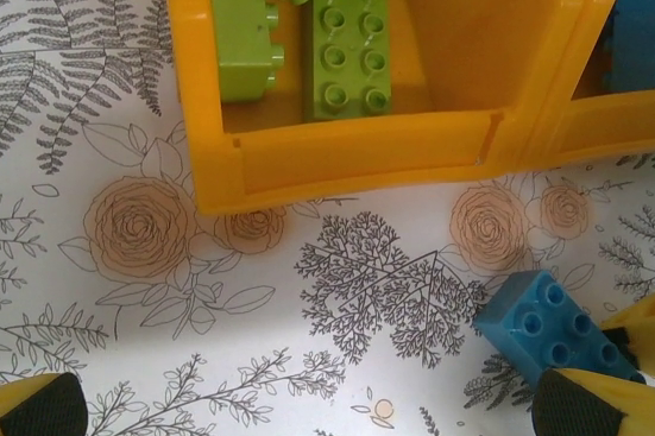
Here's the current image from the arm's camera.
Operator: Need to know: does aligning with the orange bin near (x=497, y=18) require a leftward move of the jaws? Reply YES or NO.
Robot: NO
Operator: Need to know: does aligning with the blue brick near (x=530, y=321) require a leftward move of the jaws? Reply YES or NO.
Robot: NO
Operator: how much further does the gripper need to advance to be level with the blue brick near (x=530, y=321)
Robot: 7.5 cm
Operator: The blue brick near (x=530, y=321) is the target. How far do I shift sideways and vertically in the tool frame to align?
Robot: right by 8.8 cm, down by 4.0 cm
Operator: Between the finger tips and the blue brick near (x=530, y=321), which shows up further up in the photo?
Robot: the blue brick near (x=530, y=321)
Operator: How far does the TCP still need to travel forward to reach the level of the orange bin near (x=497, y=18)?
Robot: 10.5 cm
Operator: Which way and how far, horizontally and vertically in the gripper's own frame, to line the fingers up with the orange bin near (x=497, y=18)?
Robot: right by 6.6 cm, up by 6.7 cm
